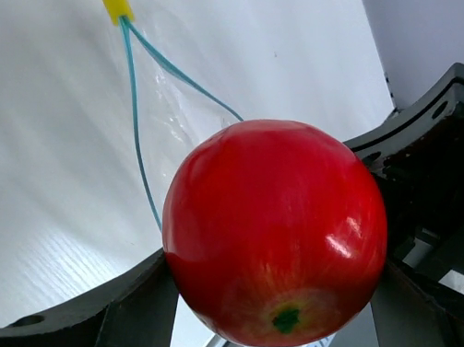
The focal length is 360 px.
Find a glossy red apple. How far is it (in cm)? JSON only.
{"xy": [276, 230], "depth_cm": 9.9}
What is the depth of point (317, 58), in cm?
47.5
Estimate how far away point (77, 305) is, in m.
0.083
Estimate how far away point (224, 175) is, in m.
0.104
